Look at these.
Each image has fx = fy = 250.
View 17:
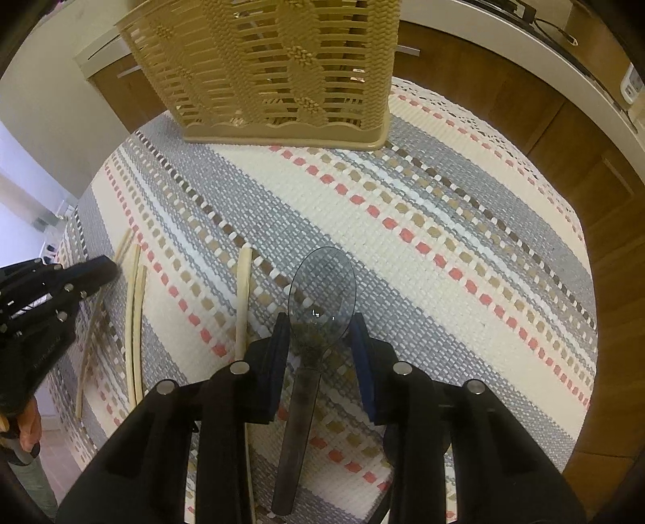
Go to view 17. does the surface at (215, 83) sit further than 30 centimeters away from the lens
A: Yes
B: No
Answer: B: No
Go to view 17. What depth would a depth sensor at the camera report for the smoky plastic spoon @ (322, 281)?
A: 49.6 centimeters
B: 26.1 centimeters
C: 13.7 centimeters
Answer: C: 13.7 centimeters
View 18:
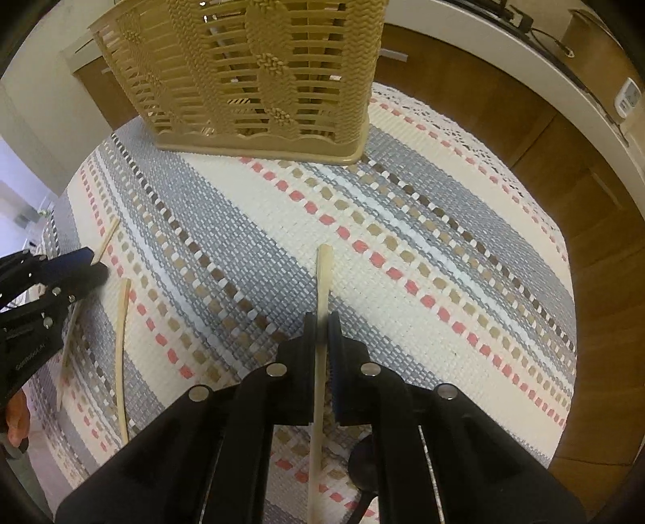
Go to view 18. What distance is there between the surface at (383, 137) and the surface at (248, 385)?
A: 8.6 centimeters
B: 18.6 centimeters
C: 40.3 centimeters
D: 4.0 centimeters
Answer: B: 18.6 centimeters
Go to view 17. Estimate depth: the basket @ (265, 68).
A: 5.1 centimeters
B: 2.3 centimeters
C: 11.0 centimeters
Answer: C: 11.0 centimeters
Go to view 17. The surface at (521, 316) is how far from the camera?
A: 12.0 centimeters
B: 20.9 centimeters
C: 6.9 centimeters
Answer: A: 12.0 centimeters
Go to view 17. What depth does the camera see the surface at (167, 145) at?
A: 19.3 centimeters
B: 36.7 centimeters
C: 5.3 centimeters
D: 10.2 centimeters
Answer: A: 19.3 centimeters
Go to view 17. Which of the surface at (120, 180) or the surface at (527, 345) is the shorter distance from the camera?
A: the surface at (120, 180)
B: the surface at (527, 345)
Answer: B: the surface at (527, 345)
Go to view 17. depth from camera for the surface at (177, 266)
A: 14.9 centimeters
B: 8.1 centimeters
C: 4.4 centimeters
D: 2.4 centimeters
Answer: A: 14.9 centimeters
